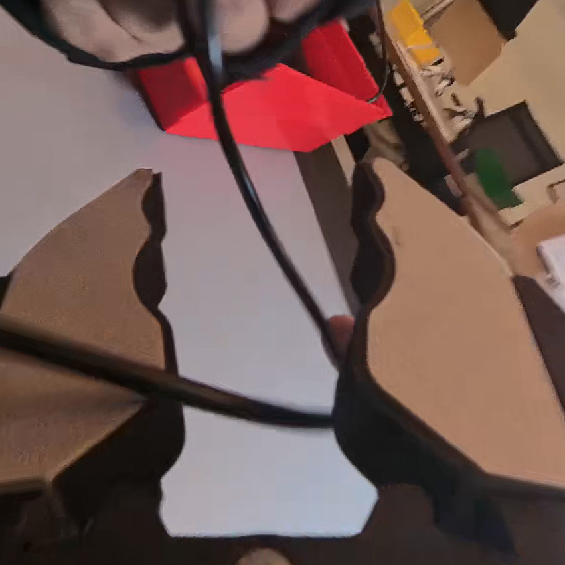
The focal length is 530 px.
deeper object, the point at column 194, row 336 vs the point at column 149, row 366: the point at column 194, row 336
distance camera to the point at column 562, row 249: 51.1 cm
the point at column 455, row 195 camera range: 211.7 cm
deeper of the point at column 83, row 12 and the point at column 492, row 218: the point at column 492, row 218
the point at column 127, row 47 distance to camera: 16.2 cm
the point at column 455, row 195 distance from the point at column 562, row 249: 169.2 cm
